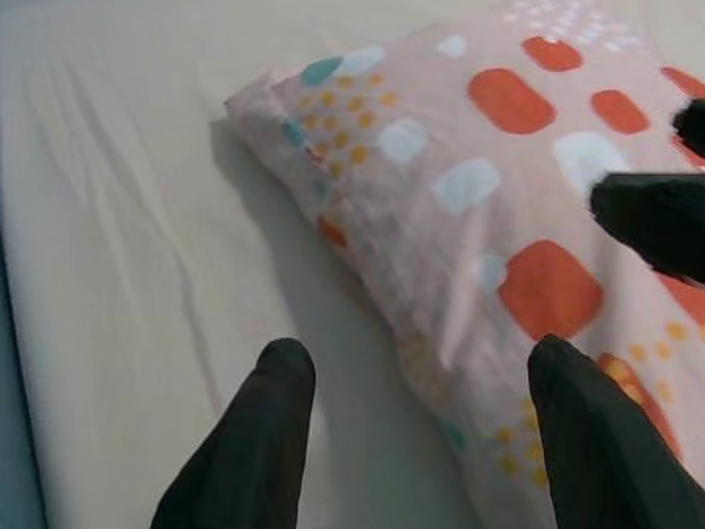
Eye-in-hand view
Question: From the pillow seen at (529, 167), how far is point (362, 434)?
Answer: 8 inches

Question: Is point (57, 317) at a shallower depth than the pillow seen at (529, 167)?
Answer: no

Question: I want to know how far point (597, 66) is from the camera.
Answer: 17 inches

